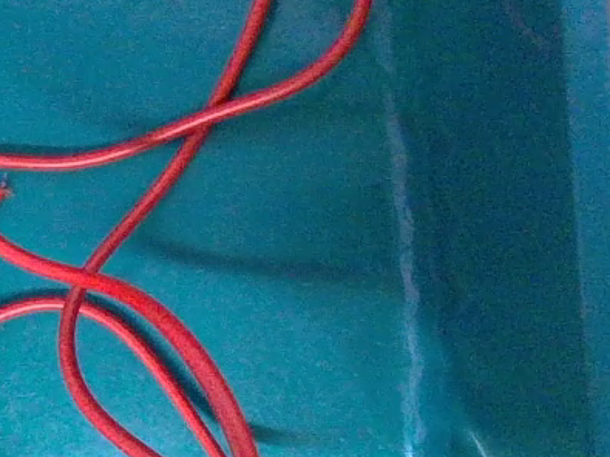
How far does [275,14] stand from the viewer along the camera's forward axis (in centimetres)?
13.7

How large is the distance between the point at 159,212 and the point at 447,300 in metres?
0.07

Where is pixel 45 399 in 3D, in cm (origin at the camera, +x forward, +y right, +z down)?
(13.9, -6.3, 4.1)

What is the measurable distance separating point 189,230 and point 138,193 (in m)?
0.01

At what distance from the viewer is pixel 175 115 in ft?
0.45

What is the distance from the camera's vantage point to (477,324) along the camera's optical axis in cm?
10.8

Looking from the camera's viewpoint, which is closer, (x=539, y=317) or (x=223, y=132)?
(x=539, y=317)

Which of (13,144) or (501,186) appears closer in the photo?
(501,186)

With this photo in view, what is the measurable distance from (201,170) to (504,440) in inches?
3.30

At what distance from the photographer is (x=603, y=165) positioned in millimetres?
76

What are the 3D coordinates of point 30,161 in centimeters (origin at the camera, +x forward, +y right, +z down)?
(13.7, -6.5, -1.6)

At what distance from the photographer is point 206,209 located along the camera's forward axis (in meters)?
0.14

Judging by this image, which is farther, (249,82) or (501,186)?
(249,82)

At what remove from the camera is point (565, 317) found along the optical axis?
8.0 centimetres

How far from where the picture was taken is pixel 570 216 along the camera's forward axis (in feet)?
0.25

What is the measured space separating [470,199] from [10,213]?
0.10 meters

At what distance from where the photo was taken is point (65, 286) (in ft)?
0.45
